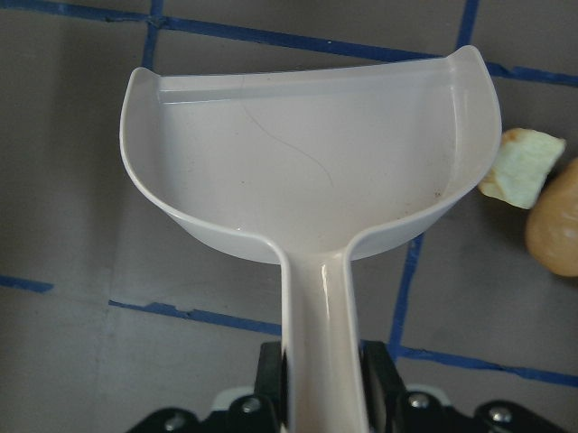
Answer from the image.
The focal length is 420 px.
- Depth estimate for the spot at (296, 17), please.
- It's about 13.8 inches away.
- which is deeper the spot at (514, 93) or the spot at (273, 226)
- It's the spot at (514, 93).
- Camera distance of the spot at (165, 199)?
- About 9.5 inches.
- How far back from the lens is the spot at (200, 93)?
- About 10.1 inches from the camera.
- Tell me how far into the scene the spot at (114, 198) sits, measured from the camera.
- That's 15.0 inches.
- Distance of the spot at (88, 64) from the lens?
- Its depth is about 14.4 inches.
